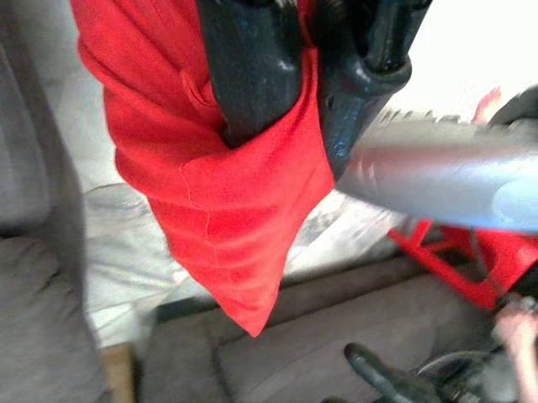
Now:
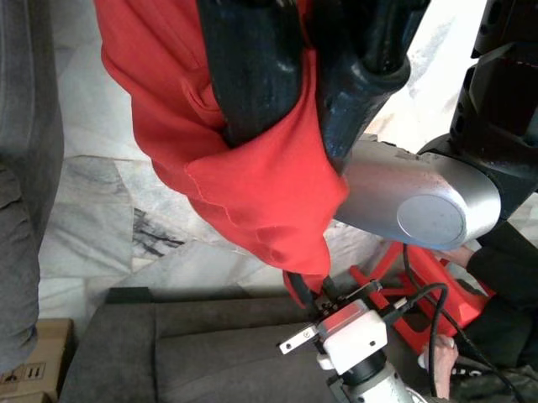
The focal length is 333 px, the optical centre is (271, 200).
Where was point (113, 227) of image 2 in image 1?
[146, 248]
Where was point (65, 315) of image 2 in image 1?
[122, 340]
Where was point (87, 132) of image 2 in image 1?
[97, 162]
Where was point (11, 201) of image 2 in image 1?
[50, 275]
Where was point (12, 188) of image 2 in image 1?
[47, 262]
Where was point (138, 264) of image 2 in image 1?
[179, 278]
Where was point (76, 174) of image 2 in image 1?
[98, 206]
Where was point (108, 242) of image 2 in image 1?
[146, 263]
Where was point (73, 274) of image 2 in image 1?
[120, 301]
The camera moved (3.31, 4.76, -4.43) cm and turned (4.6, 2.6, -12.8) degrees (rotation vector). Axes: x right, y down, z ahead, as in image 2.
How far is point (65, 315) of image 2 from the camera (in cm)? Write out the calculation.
Match in image 1: (122, 340)
Lens distortion: small
Corrected for the turn = (122, 340) rotated by (-4.6, -2.6, 12.8) degrees = (66, 335)
Disparity in y = 335 - 315 = 20 px
Pixels from centre = 335 - 200 = 135 px
Depth = (focal length × move down - pixels from centre × move ahead) / disparity = (333 × 4.76 - 135 × (-4.43)) / 20 = (1585.08 - (-598.05)) / 20 = 2183.13 / 20 = 109.2 cm
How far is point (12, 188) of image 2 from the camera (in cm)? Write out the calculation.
Match in image 1: (47, 262)
Lens distortion: small
Corrected for the turn = (47, 262) rotated by (-4.6, -2.6, 12.8) degrees = (10, 237)
Disparity in y = 237 - 188 = 49 px
Pixels from centre = 237 - 200 = 37 px
Depth = (focal length × move down - pixels from centre × move ahead) / disparity = (333 × 4.76 - 37 × (-4.43)) / 49 = (1585.08 - (-163.91)) / 49 = 1748.99 / 49 = 35.7 cm
